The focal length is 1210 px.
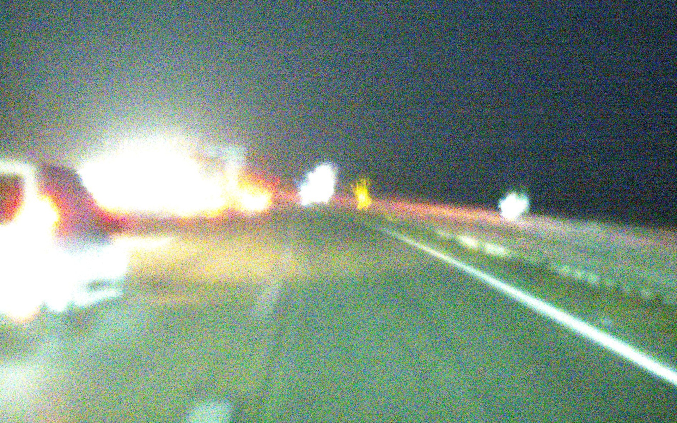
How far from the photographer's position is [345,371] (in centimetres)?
1008

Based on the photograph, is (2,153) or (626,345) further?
(626,345)

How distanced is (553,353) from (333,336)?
2299 millimetres

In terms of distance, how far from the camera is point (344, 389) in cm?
912

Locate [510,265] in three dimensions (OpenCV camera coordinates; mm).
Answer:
(3479, 1150, 24129)

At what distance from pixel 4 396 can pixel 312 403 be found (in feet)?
7.64

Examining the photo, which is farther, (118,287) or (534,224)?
(534,224)

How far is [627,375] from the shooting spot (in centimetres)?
1011

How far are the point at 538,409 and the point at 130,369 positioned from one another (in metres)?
3.49

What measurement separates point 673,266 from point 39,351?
280 inches

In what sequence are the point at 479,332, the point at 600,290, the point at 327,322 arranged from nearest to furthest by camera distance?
the point at 479,332
the point at 327,322
the point at 600,290

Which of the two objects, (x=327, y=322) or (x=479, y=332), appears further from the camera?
(x=327, y=322)

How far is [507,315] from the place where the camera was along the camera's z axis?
14756mm

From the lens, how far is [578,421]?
796cm

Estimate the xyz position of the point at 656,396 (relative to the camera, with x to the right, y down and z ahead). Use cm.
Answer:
(241, 142, 913)

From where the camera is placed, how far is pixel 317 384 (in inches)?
371

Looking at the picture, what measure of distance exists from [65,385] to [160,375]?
32.5 inches

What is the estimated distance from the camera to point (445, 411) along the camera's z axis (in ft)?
27.2

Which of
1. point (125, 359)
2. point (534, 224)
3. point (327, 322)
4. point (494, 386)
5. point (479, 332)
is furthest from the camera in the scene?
point (534, 224)

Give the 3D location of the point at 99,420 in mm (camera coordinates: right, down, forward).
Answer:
(-1527, 1363, 7782)

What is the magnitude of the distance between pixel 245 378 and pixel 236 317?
459 cm

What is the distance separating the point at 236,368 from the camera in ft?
33.2

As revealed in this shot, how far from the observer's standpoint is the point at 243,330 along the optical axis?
12.7 m
